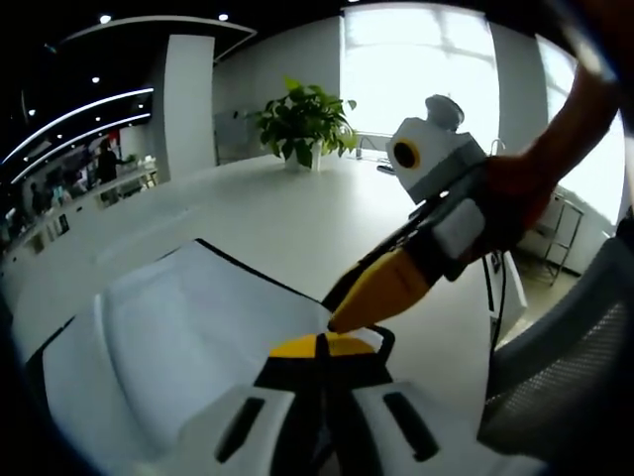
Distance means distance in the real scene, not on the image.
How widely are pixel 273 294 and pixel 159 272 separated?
164 mm

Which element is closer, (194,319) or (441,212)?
(441,212)

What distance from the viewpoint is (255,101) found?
8.347 ft

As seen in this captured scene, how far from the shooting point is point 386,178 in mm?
667

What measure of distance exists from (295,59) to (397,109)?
5.089 ft

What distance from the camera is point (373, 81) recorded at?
177.1cm

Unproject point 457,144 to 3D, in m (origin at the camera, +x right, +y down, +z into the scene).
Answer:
(0.095, -0.065, 0.111)

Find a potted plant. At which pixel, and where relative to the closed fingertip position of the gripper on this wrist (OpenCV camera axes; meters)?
(303, 118), offset (-0.060, -0.458, 0.502)

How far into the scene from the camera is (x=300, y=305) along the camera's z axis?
0.18 m

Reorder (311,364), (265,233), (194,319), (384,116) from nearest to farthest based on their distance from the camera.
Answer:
(311,364) → (194,319) → (265,233) → (384,116)

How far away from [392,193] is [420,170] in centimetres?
39.5

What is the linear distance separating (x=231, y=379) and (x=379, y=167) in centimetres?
87.2

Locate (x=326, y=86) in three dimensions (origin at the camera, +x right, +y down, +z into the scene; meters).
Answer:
(0.073, -1.820, 2.036)

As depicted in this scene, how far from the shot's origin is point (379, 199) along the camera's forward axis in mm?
467

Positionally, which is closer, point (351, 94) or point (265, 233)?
point (265, 233)

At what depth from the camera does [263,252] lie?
0.27 meters

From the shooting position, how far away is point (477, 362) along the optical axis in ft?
0.38

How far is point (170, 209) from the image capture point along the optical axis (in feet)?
1.44
